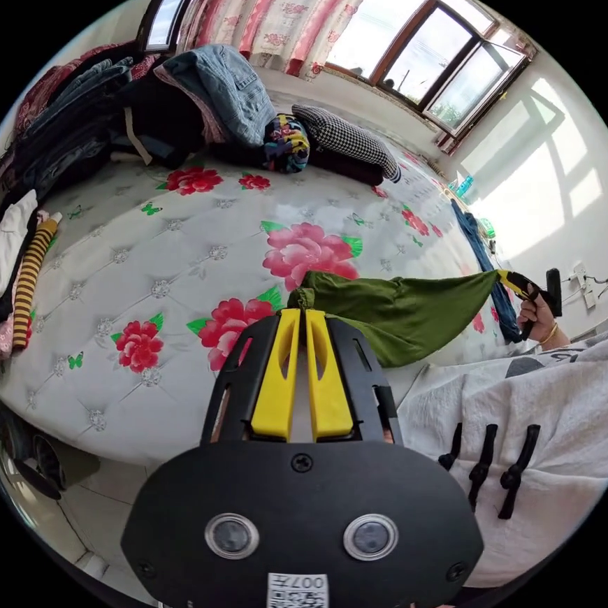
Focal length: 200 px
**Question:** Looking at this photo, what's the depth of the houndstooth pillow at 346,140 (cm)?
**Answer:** Approximately 61.2 cm.

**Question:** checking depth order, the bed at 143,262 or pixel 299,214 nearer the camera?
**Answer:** The bed at 143,262.

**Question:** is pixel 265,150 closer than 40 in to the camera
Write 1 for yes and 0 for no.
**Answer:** 1

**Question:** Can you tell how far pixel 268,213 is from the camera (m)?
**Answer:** Approximately 0.523 m.

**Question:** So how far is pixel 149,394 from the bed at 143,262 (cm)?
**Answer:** Approximately 28.6 cm.

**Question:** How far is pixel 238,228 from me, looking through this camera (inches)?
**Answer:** Approximately 18.5 in.

